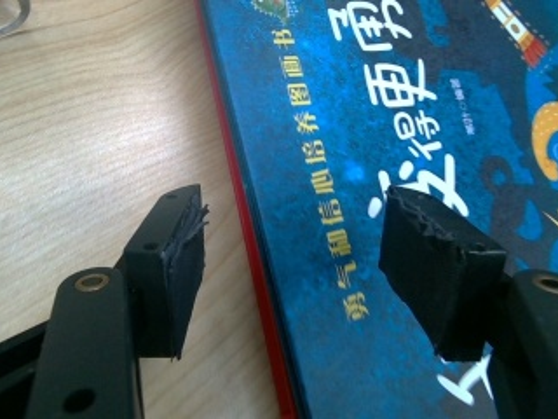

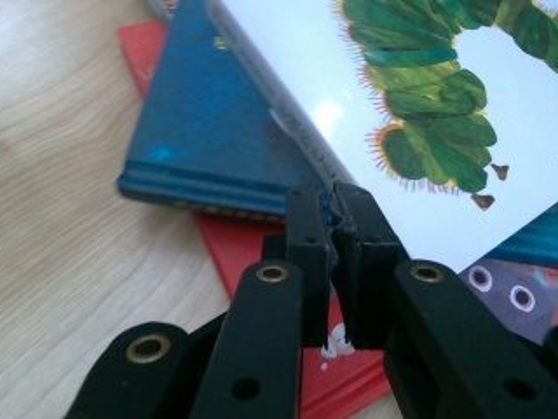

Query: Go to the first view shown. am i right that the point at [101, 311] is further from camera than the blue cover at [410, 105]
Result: Nope.
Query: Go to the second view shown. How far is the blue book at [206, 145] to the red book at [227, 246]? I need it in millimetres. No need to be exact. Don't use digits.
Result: Thirty-five millimetres.
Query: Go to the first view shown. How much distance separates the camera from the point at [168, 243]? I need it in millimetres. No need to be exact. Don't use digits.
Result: Seventy-one millimetres.
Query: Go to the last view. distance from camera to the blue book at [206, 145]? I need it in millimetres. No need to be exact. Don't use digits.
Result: One hundred twenty-five millimetres.
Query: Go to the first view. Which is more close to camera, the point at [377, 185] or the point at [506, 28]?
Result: The point at [377, 185].
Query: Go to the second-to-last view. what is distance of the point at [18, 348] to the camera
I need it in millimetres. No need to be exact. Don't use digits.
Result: Sixty-two millimetres.
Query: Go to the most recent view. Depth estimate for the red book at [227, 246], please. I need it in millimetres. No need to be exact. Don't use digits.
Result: One hundred thirty millimetres.
